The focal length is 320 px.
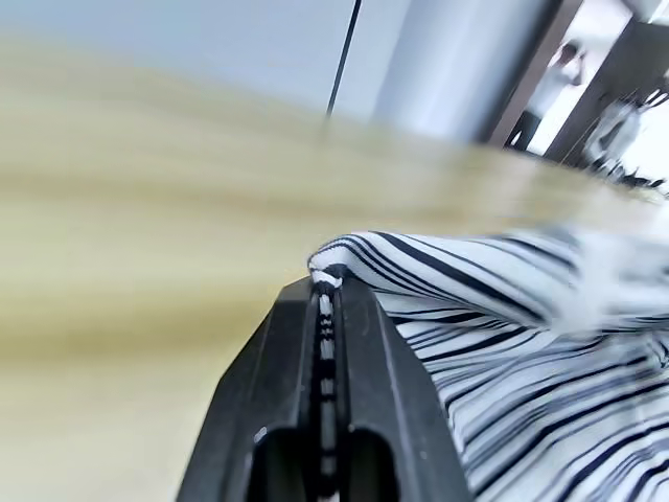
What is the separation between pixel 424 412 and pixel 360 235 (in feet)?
0.17

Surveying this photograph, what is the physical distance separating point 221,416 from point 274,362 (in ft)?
0.04

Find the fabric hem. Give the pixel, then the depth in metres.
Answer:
[325, 314], 0.078 metres

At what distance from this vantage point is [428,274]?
0.10 metres

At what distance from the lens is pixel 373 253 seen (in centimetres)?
9.2

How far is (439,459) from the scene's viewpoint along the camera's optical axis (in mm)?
49

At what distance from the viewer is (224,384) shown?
2.38 inches

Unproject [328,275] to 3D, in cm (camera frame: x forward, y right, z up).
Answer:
(8.7, -0.2, -0.2)

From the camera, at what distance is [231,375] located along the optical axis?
2.41 inches

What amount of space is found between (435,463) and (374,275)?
0.05 metres

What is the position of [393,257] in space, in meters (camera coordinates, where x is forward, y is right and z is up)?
(0.093, 0.017, 0.004)

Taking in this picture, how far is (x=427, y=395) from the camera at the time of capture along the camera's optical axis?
0.193ft

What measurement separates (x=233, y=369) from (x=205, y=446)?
14 millimetres

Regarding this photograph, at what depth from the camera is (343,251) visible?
0.09 meters

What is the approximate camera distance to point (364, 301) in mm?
76
